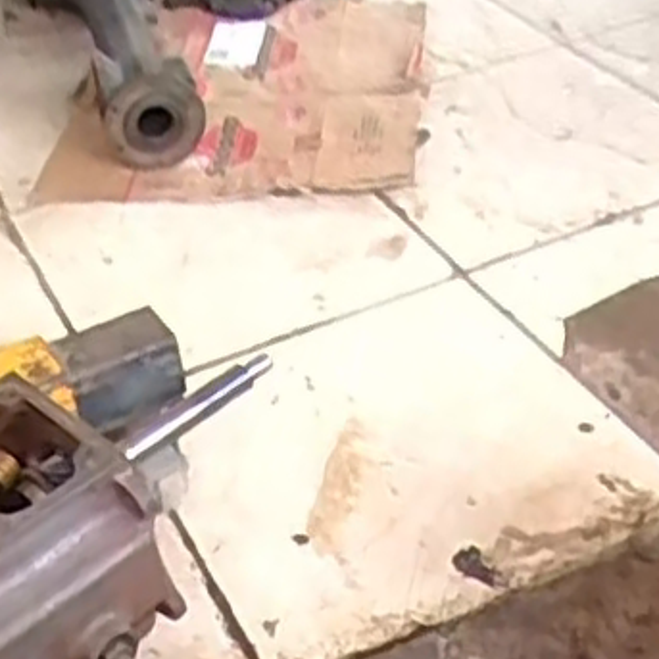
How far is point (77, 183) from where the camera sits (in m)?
1.48

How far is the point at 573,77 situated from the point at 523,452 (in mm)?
697

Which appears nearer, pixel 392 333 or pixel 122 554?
pixel 122 554

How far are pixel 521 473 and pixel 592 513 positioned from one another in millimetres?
78

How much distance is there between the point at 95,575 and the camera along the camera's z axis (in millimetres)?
794

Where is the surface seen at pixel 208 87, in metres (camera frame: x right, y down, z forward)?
(-0.163, -0.325, 1.652)

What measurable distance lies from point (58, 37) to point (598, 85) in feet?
2.56

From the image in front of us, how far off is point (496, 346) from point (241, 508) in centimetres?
32.9

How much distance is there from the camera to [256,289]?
131.7cm

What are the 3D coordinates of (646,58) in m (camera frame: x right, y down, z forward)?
(0.428, -0.366, 1.705)

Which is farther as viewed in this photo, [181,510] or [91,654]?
[181,510]

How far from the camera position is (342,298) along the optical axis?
129.1cm

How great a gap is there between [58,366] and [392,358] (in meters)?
0.36

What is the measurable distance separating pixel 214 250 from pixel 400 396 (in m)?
0.30

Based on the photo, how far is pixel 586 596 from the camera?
95.0 cm

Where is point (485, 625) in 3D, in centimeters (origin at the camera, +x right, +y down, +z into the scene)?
(11.8, 22.5, 92.3)

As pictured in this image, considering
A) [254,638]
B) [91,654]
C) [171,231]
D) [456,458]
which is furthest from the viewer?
[171,231]

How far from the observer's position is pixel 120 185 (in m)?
1.44

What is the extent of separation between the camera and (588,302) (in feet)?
4.21

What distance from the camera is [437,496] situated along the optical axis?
1.04 m

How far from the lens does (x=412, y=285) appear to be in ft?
4.24

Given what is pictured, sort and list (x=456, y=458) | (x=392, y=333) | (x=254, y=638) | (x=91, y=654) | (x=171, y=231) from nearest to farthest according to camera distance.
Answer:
(x=91, y=654) → (x=254, y=638) → (x=456, y=458) → (x=392, y=333) → (x=171, y=231)

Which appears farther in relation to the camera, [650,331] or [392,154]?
[392,154]
